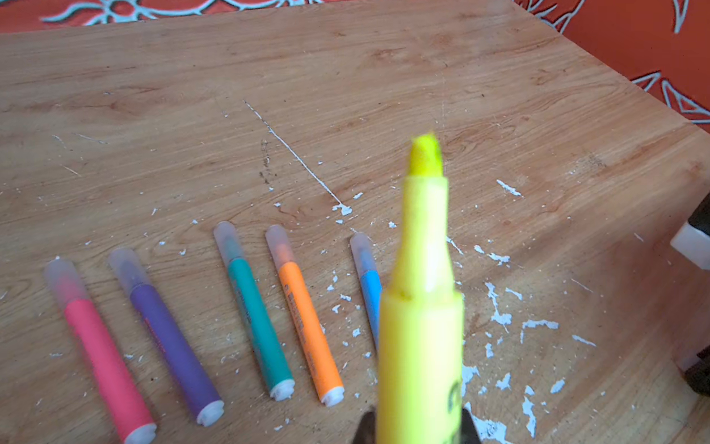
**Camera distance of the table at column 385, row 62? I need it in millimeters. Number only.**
509

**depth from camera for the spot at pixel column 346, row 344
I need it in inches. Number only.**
10.8

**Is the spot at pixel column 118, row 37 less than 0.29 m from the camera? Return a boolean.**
false

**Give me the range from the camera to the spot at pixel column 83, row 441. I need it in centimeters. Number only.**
23.3

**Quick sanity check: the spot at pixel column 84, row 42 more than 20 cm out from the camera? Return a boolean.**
true

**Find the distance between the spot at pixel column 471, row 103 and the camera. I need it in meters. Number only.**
0.469

